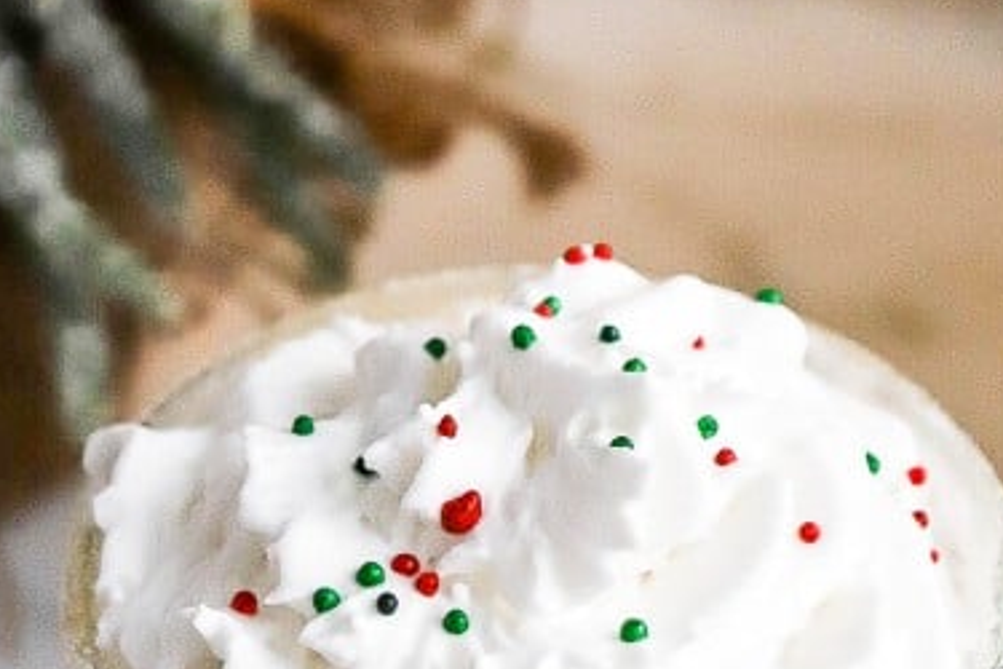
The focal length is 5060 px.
Prompt: please estimate depth for the whipped cream swirl at (536, 584)
Measure in inches. Reply in plain English.
Response: 16.3in from the camera.

